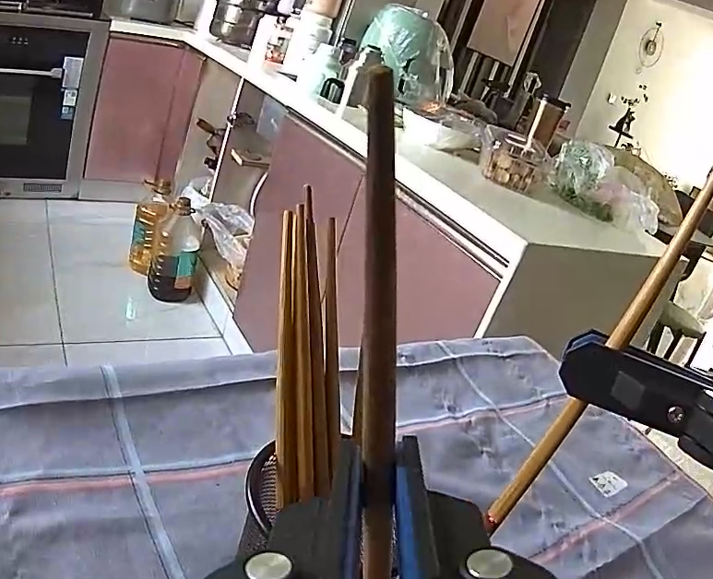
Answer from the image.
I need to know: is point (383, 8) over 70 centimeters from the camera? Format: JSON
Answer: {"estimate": true}
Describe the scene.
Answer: A gripper holds a dark wooden chopstick upright over a table with a grey-blue striped cloth, next to a mesh holder with more chopsticks. Another gripper on the right holds a lighter chopstick. Behind them is a kitchen with pink cabinets, a cluttered pale counter and large bottles on the tiled floor.
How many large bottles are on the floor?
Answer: There are two large bottles on the floor.
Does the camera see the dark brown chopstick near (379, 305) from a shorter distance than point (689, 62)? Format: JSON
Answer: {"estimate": true}
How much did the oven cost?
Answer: I can't tell the oven's price from the photo.
